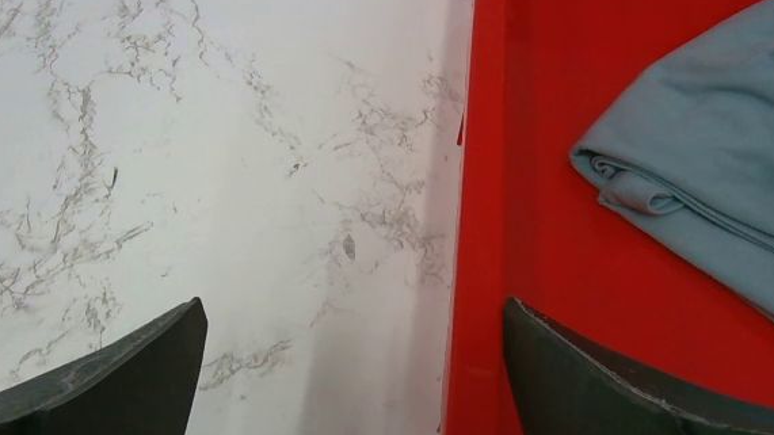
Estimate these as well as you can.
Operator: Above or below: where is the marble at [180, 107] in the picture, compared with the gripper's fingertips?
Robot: above
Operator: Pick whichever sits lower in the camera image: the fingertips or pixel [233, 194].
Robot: the fingertips
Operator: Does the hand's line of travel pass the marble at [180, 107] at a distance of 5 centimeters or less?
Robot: no
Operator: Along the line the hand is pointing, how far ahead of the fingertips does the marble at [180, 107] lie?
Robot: 170 millimeters
